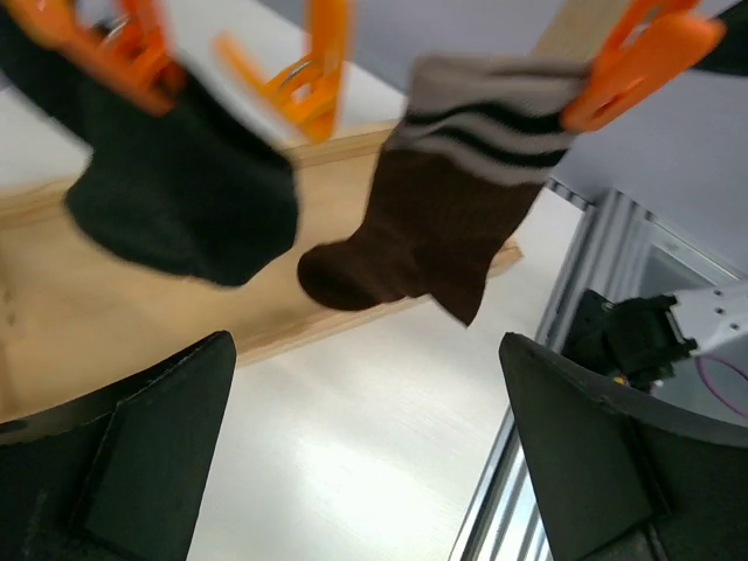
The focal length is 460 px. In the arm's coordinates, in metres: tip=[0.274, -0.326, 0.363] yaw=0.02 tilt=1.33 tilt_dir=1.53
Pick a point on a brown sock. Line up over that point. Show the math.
Brown sock: at (476, 145)
Where the gripper would land: (280, 452)
Error right in the image ≈ 0.034 m
Error up in the image ≈ 0.074 m
Image right, in the arm's axes = (cos(yaw), sin(yaw)) = (cos(0.02), sin(0.02)) = (1.000, 0.020)
Image up, in the arm's axes = (-sin(yaw), cos(yaw)) = (-0.020, 1.000)
Move = error right × image right + error up × image up = 0.034 × (1.000, 0.020) + 0.074 × (-0.020, 1.000) = (0.033, 0.075) m
Goal = tip + move = (0.274, -0.326) + (0.033, 0.075) = (0.307, -0.251) m
Distance to move = √(0.033² + 0.075²) = 0.082 m
Lined up to begin with (within 0.02 m)? 0.082 ≥ 0.02, so no
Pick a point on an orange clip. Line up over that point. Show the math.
Orange clip: at (679, 37)
Where the gripper would land: (280, 452)
Error right in the image ≈ 0.056 m
Error up in the image ≈ 0.058 m
Image right, in the arm's axes = (cos(yaw), sin(yaw)) = (cos(0.02), sin(0.02)) = (1.000, 0.020)
Image up, in the arm's axes = (-sin(yaw), cos(yaw)) = (-0.020, 1.000)
Move = error right × image right + error up × image up = 0.056 × (1.000, 0.020) + 0.058 × (-0.020, 1.000) = (0.055, 0.059) m
Goal = tip + move = (0.274, -0.326) + (0.055, 0.059) = (0.329, -0.267) m
Distance to move = √(0.055² + 0.059²) = 0.081 m
Lined up to begin with (within 0.02 m)? 0.081 ≥ 0.02, so no
